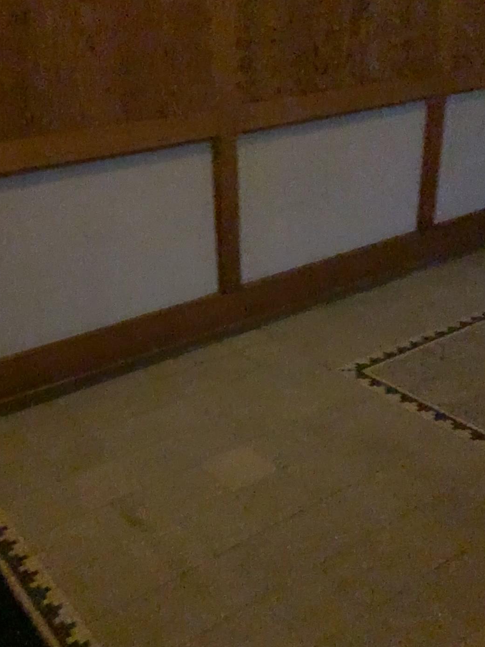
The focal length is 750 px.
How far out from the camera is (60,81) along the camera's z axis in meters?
2.52

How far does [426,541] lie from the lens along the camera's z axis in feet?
6.90

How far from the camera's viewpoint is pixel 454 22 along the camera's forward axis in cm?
356

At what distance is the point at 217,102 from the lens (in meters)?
2.93

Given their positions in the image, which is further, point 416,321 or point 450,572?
point 416,321

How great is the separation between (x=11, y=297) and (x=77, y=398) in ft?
1.53

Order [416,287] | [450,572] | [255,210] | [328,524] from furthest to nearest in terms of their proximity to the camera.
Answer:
[416,287] > [255,210] > [328,524] > [450,572]

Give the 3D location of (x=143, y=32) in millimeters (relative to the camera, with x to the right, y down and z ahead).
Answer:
(-344, -1016, 2649)

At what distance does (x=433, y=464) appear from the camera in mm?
2441

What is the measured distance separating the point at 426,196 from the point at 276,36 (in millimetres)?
1318

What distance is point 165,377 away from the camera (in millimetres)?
3019

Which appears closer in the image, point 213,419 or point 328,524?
point 328,524

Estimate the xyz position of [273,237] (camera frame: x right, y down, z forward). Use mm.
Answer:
(137, -382, 3370)

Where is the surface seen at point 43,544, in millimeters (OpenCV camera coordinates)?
(-578, 641, 2123)

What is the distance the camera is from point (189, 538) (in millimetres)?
2136

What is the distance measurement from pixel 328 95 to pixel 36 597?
2.34 meters

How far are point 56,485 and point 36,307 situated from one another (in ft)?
2.39

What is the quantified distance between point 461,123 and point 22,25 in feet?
7.69

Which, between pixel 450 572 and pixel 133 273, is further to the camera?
pixel 133 273

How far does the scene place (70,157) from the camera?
8.70 feet

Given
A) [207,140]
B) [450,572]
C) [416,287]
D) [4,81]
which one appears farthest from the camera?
[416,287]

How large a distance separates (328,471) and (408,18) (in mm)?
2115

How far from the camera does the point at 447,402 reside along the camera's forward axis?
2.79m
